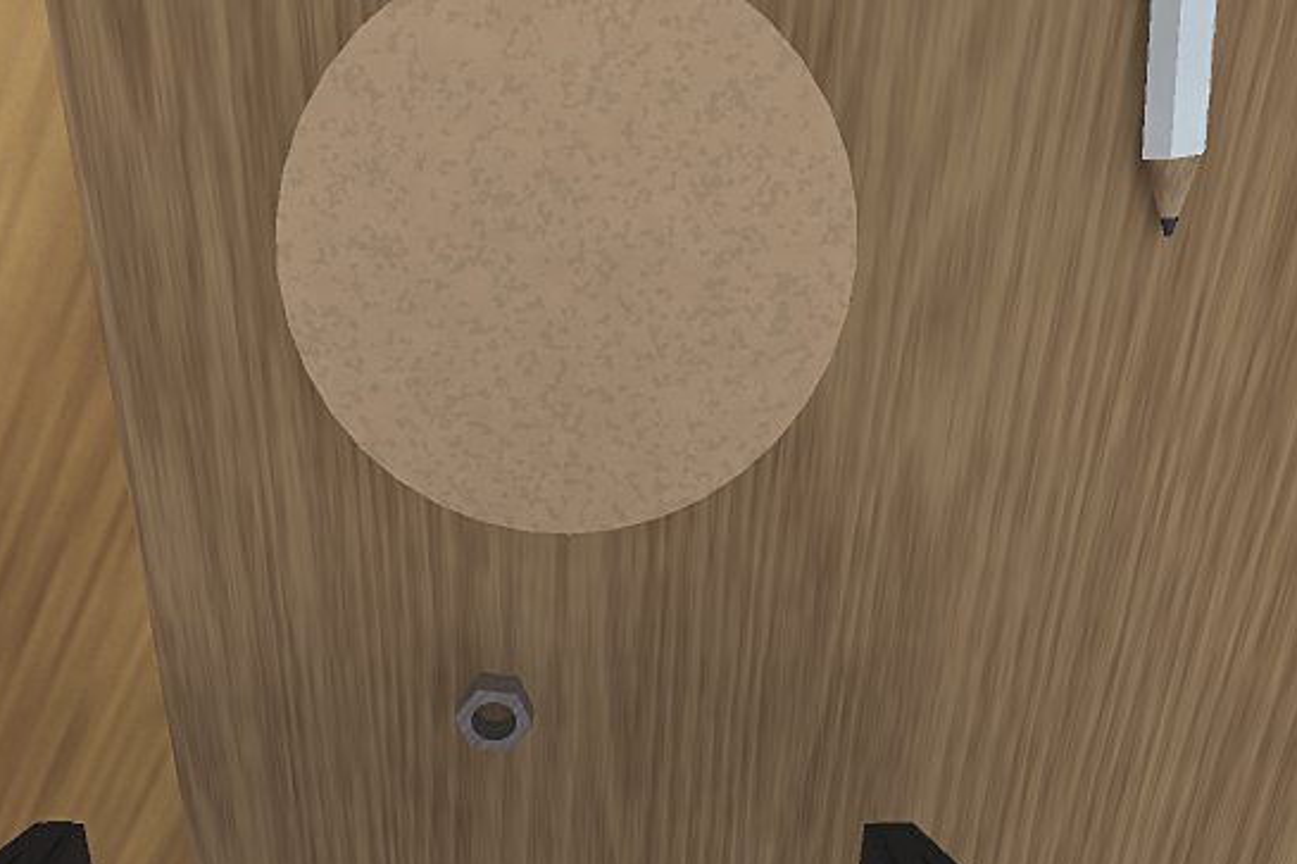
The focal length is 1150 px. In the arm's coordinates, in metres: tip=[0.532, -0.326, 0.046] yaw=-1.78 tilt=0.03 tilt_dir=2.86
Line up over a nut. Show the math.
Nut: at (486, 729)
Spot straight below the gripper: (500, 581)
Error right in the picture ≈ -0.004 m
Error up in the picture ≈ -0.030 m
Picture right, in the arm's axes = (cos(yaw), sin(yaw)) = (cos(-1.78), sin(-1.78)) = (-0.208, -0.978)
Picture up, in the arm's axes = (-sin(yaw), cos(yaw)) = (0.978, -0.208)
Move = error right * picture right + error up * picture up = -0.004 * (-0.208, -0.978) + (-0.030) * (0.978, -0.208) = (-0.029, 0.010) m
Target = tip + move = (0.532, -0.326) + (-0.029, 0.010) = (0.503, -0.316) m
Length of the move = sqrt((-0.029)^2 + 0.010^2) = 0.031 m
Lined up to begin with (within 0.02 m)? 0.031 >= 0.02, so no
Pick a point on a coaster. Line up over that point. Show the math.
Coaster: at (567, 251)
Spot straight below the gripper: (500, 581)
Error right in the picture ≈ 0.011 m
Error up in the picture ≈ 0.060 m
Picture right, in the arm's axes = (cos(yaw), sin(yaw)) = (cos(-1.78), sin(-1.78)) = (-0.208, -0.978)
Picture up, in the arm's axes = (-sin(yaw), cos(yaw)) = (0.978, -0.208)
Move = error right * picture right + error up * picture up = 0.011 * (-0.208, -0.978) + 0.060 * (0.978, -0.208) = (0.056, -0.023) m
Target = tip + move = (0.532, -0.326) + (0.056, -0.023) = (0.588, -0.349) m
Length of the move = sqrt(0.056^2 + (-0.023)^2) = 0.061 m
Lined up to begin with (within 0.02 m)? 0.061 >= 0.02, so no
